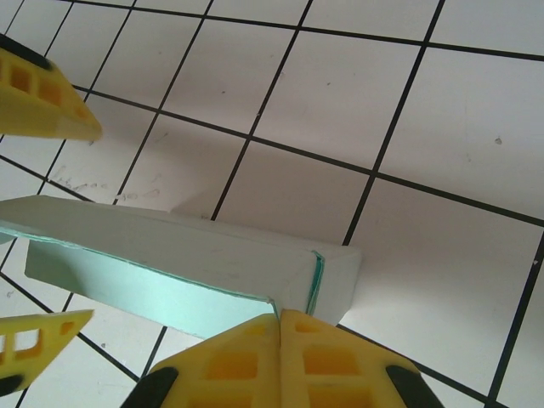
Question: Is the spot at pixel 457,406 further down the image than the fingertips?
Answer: Yes.

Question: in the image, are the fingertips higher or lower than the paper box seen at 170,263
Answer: Lower.

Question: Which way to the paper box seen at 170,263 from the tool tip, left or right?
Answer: Left.

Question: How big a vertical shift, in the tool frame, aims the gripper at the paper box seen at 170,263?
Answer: 1.0 cm up.

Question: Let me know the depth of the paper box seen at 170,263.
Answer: ~10.4 cm.

